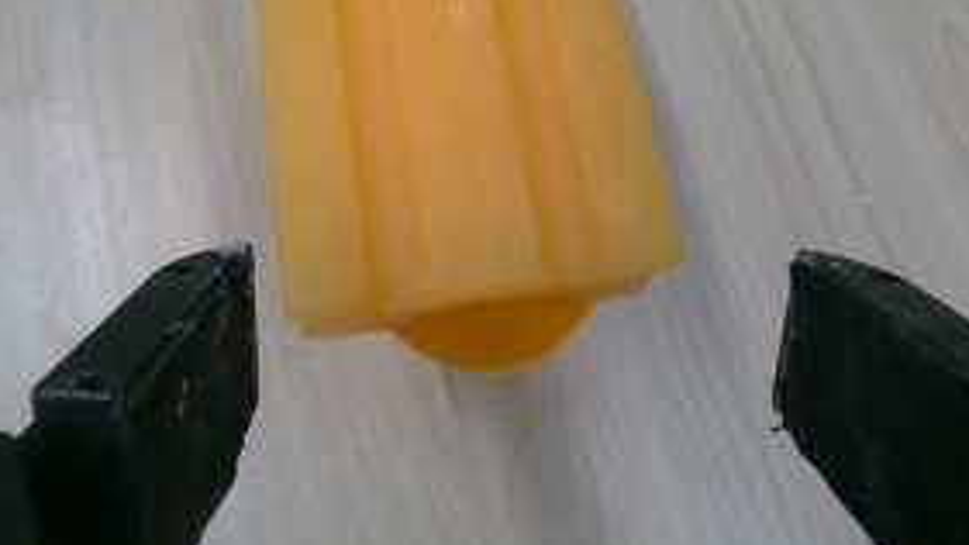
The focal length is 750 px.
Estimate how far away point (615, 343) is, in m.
0.215
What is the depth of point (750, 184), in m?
0.231
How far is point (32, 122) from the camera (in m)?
0.229
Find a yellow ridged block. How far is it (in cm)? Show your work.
Position in the image: (474, 205)
Edge pixels: (268, 105), (636, 76)
Size in pixels = √((636 − 268)² + (105 − 76)²) = 369 px
Actual size ≈ 7.0 cm
Depth = focal length × actual size ÷ size in pixels = 750 × 7.0 ÷ 369 = 14.2 cm
